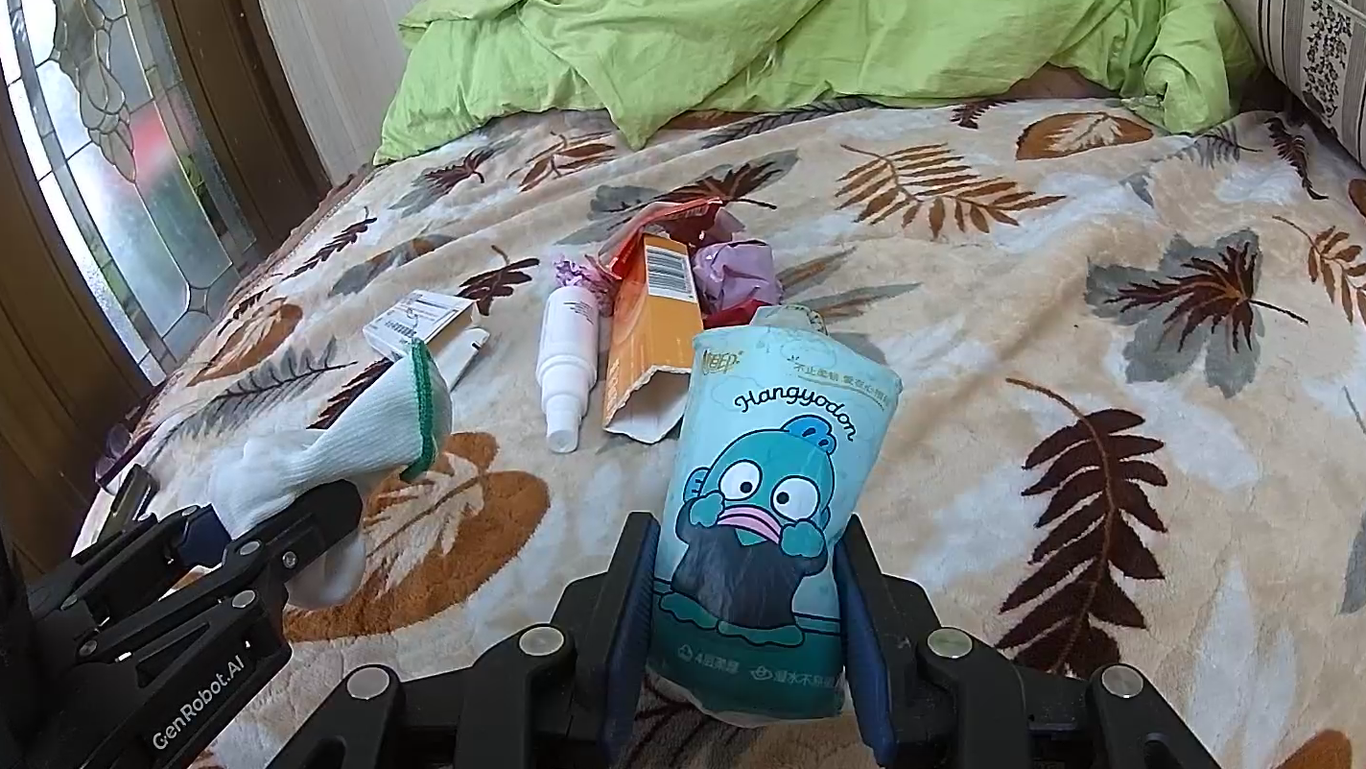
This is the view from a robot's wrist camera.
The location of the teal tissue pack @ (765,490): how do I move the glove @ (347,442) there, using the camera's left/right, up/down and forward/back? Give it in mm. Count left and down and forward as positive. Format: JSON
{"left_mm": -120, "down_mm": 0, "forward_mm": -43}
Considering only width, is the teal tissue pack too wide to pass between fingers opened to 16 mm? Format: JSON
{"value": true}
